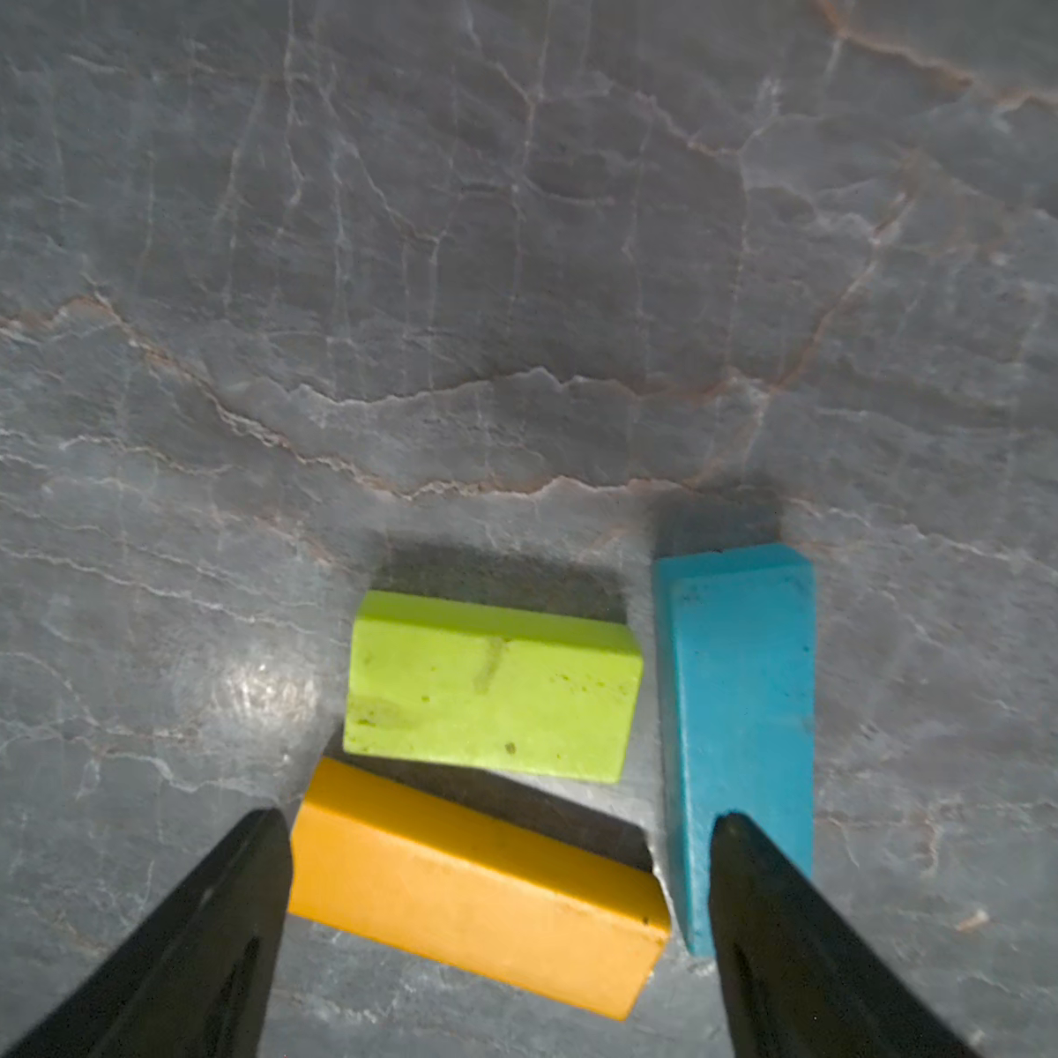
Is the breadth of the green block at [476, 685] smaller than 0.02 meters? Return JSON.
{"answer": false}
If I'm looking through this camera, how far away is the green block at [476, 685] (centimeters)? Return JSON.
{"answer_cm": 12.4}
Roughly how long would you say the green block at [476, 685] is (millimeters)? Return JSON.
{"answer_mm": 60}
